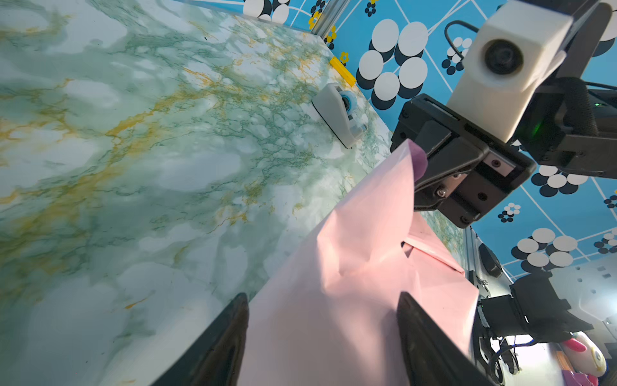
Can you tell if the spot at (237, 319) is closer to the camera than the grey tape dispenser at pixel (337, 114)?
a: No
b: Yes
b
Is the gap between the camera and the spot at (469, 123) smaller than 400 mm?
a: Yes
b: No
a
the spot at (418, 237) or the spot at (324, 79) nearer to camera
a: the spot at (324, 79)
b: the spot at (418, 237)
b
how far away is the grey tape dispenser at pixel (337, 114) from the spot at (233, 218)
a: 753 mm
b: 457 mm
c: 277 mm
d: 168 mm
c
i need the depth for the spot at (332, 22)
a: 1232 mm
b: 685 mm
b
